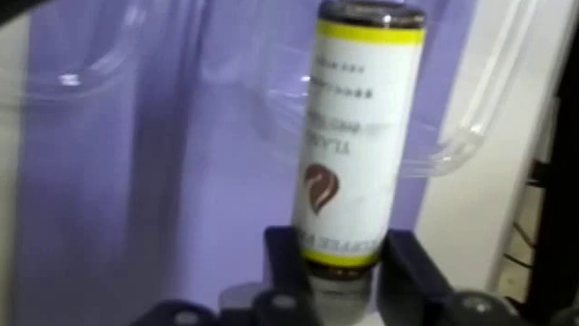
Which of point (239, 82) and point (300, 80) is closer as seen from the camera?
point (239, 82)

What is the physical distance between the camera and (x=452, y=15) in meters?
0.38

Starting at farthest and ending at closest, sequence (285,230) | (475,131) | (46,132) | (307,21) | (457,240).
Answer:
1. (457,240)
2. (475,131)
3. (307,21)
4. (46,132)
5. (285,230)

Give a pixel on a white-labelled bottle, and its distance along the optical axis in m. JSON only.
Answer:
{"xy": [359, 131], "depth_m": 0.153}

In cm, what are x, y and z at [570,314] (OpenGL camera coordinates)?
(5.1, -2.8, -12.9)

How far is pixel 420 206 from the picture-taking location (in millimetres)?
423

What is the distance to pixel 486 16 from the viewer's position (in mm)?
403

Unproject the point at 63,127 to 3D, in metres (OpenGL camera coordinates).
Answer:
(-0.081, 0.013, -0.238)

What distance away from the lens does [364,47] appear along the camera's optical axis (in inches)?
5.77

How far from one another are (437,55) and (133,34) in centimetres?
19.3

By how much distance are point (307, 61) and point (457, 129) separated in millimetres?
146

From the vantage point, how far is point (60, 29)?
22.6cm

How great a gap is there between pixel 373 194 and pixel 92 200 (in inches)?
5.37

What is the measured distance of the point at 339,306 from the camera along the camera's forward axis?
0.17 m

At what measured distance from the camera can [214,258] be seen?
12.33 inches

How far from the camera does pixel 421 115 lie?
391mm

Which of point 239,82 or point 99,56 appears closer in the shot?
point 99,56

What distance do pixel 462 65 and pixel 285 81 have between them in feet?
0.45
